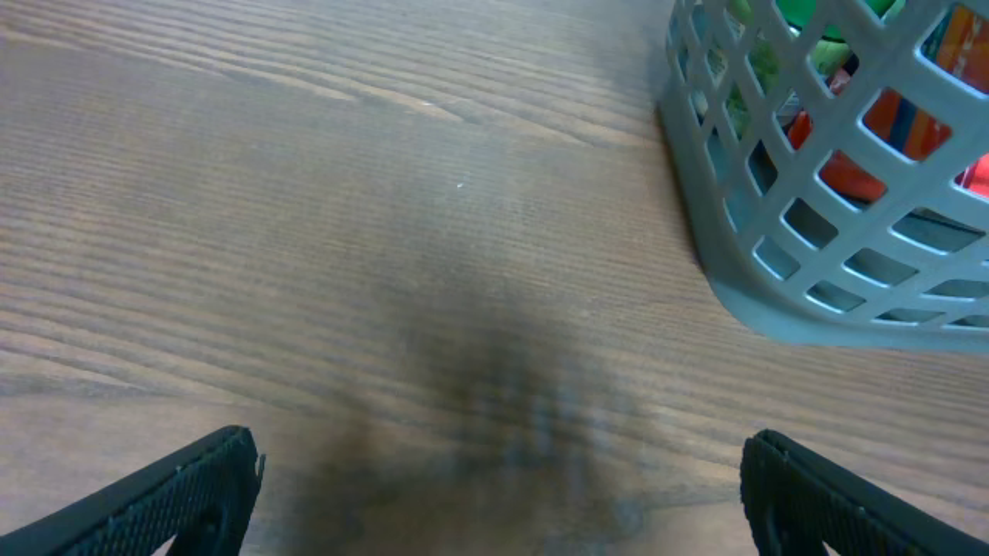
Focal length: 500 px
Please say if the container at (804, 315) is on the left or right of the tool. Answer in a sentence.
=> Relative to the gripper, the container at (804, 315) is on the right.
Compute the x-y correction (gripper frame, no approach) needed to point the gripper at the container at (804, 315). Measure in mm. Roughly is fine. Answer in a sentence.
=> The alignment correction needed for the container at (804, 315) in the gripper's own frame is 131 mm to the right and 36 mm down.
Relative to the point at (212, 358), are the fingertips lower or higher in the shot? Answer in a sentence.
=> In the shot, the fingertips appear lower than the point at (212, 358).
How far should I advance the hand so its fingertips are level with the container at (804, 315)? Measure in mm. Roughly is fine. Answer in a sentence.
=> The gripper's remaining advance to be level with the container at (804, 315) is 114 mm.
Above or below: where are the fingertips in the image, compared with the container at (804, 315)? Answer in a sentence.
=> In the image, the fingertips are below the container at (804, 315).
